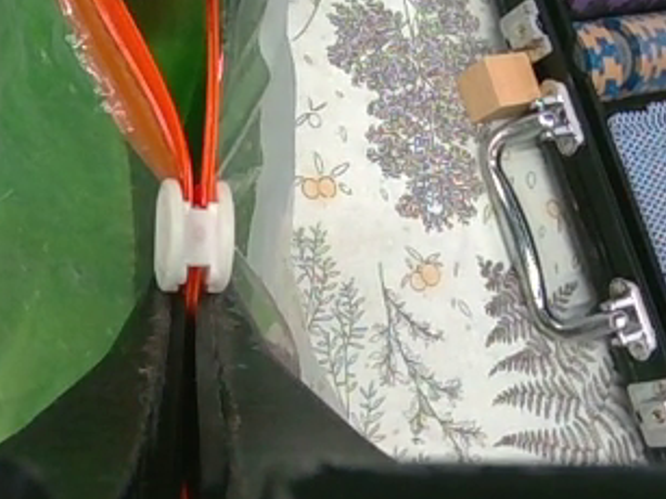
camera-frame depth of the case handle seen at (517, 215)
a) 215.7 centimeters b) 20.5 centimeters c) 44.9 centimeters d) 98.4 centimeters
c) 44.9 centimeters
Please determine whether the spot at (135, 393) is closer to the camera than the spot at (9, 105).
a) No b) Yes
b) Yes
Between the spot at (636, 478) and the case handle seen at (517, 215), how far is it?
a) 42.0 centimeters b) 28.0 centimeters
a) 42.0 centimeters
